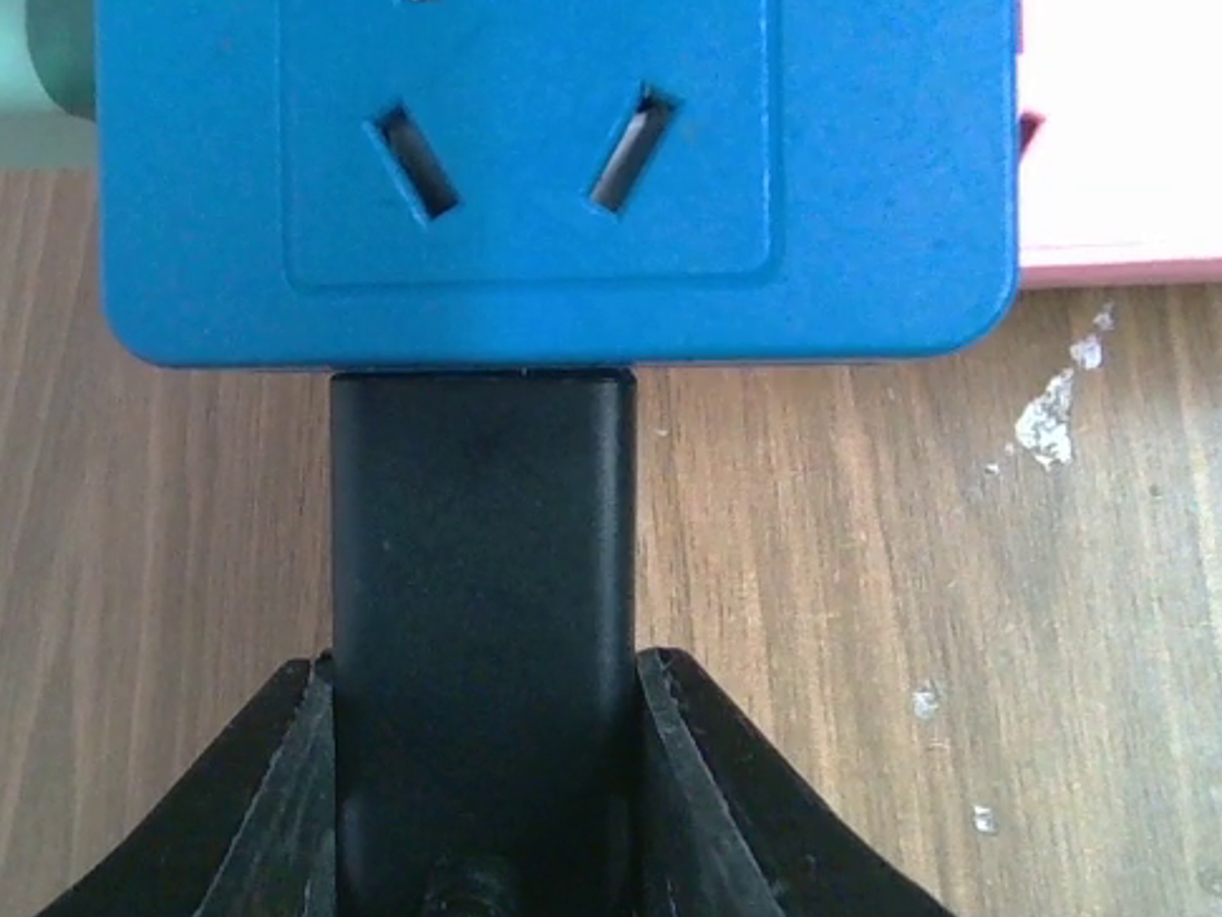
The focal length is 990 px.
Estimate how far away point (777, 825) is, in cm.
6.2
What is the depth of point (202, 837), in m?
0.061
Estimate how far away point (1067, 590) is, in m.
0.132
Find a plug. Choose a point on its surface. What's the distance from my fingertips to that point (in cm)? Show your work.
Where the fingertips would meet: pixel (490, 720), depth ≈ 9.5 cm
Plug: pixel (512, 59), depth ≈ 6.1 cm
Ahead = object depth - fingertip depth = 6.1 - 9.5 = -3.4 cm
Right of the fingertips ≈ 0.1 cm
Down from the fingertips ≈ -5.3 cm
Straight-line distance = √(ahead² + right² + down²) = √((-3.4)² + 0.1² + (-5.3)²) = 6.3 cm
